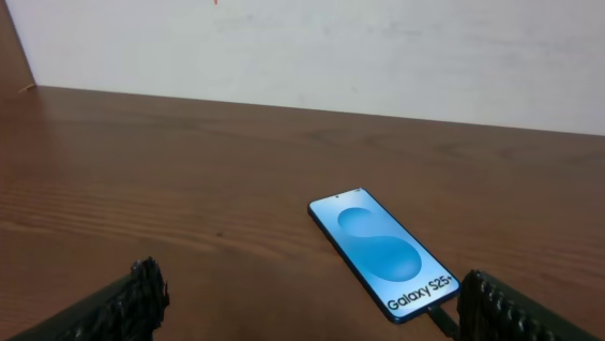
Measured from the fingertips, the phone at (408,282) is 22.7 cm away.
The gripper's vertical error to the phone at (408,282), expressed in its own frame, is 14.7 cm down.
